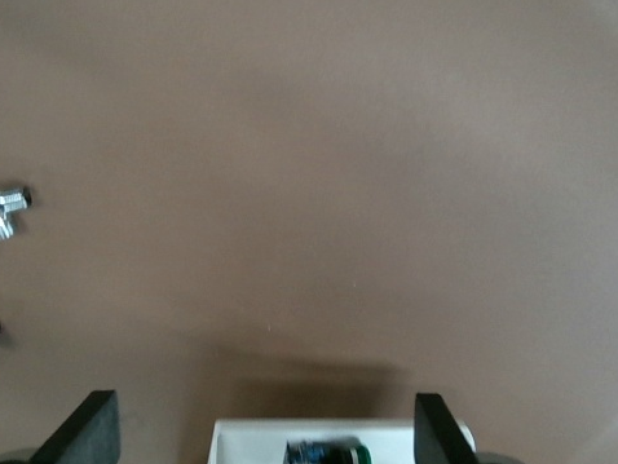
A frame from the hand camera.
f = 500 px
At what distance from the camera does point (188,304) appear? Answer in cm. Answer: about 47.7 cm
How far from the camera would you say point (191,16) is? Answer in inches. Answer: about 14.3 in
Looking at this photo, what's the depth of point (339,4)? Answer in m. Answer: about 0.378 m
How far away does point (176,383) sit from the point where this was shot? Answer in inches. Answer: about 20.4 in
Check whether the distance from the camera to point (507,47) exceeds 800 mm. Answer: nope
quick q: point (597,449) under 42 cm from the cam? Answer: nope
